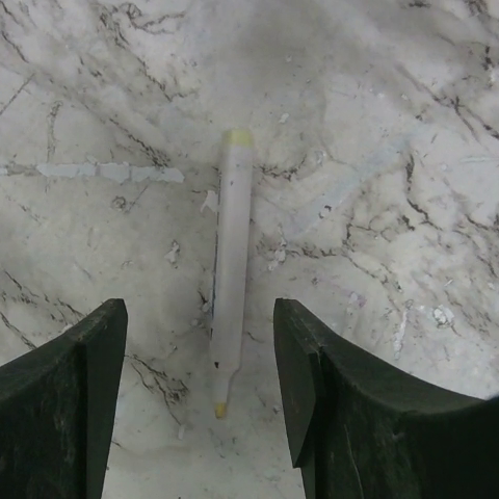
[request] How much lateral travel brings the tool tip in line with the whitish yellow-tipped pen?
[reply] right by 1.1 cm
